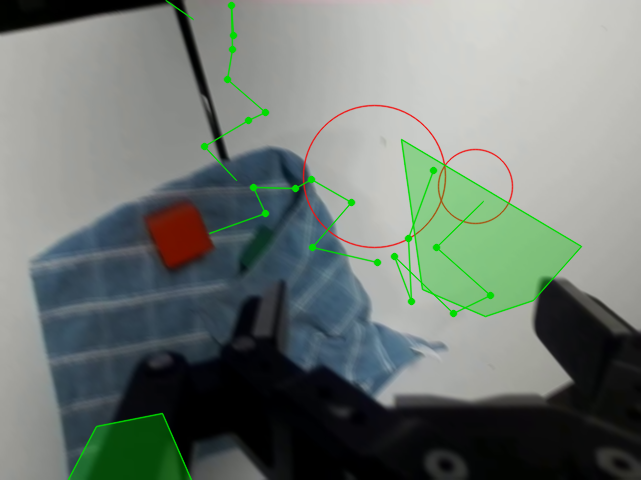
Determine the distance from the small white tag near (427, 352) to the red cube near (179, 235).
About 36.8 cm apart.
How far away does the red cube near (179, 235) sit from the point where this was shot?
46.0 cm, roughly.
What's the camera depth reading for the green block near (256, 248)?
Approximately 53.2 cm.
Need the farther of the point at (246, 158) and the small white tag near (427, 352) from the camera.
The more distant is the small white tag near (427, 352).
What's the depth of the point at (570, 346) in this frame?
About 14.1 cm from the camera.
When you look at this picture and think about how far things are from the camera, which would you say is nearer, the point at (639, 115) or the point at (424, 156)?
Pretty sure it's the point at (424, 156).
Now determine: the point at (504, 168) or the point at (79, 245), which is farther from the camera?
The point at (504, 168) is more distant.
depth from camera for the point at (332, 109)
54.7 cm or so.
